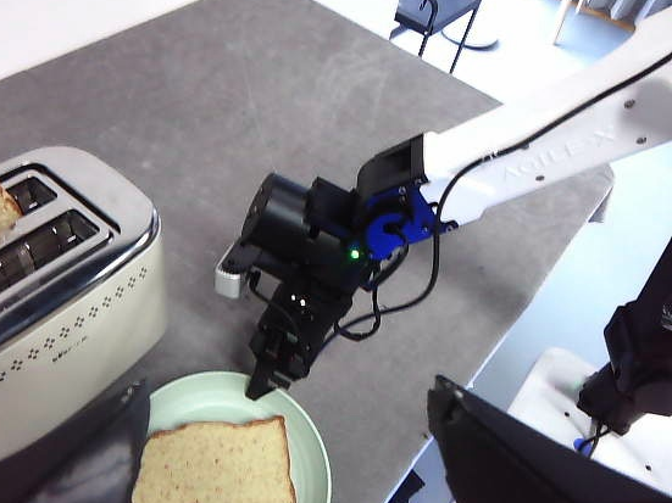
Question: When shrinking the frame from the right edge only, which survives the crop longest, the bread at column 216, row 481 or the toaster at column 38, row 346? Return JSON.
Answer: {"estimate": "the toaster"}

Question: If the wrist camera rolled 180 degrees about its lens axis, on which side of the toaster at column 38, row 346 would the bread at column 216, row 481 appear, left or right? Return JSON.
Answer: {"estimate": "left"}

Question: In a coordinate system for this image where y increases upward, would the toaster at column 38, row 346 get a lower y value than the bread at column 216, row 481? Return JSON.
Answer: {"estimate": "no"}

